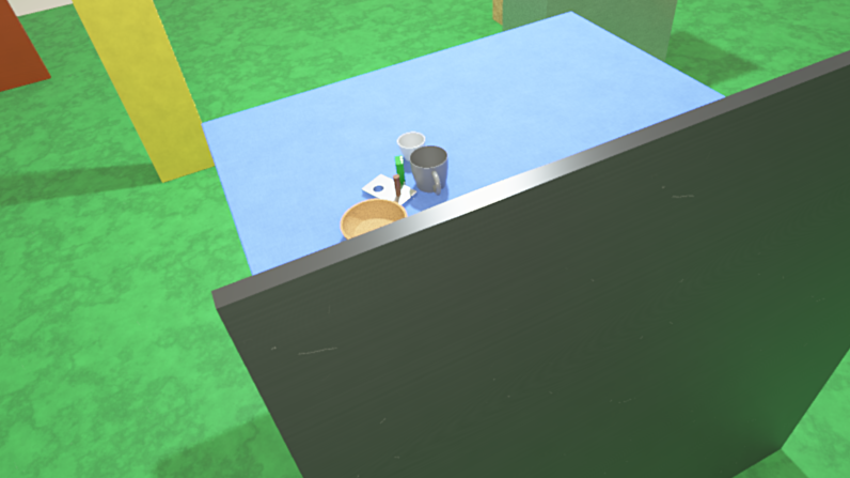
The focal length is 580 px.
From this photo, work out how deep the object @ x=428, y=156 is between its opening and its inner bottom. ~5.9 cm
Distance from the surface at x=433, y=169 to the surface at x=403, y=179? ~8.4 cm
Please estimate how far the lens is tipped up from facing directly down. ~46°
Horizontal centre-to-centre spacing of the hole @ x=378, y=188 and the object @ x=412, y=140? ~13.1 cm
